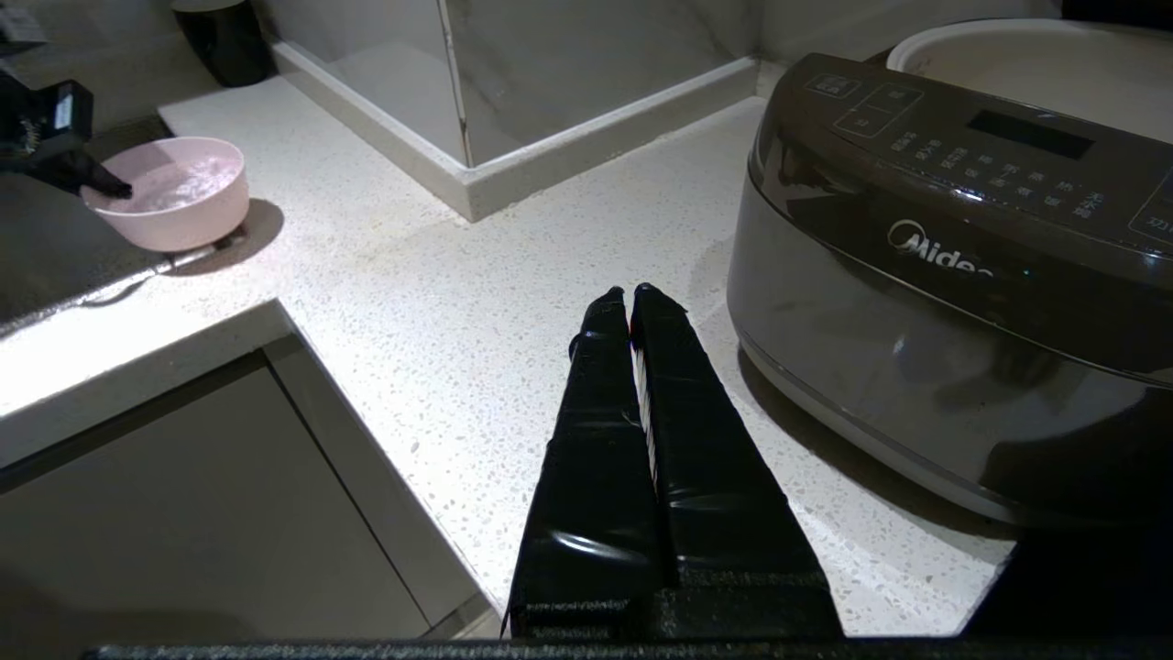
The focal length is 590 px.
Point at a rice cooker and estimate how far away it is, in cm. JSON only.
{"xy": [950, 273], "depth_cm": 21.9}
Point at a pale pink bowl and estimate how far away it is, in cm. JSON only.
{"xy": [185, 209], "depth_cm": 45.9}
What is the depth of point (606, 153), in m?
0.597
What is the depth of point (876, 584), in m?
0.294
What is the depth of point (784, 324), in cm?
29.9
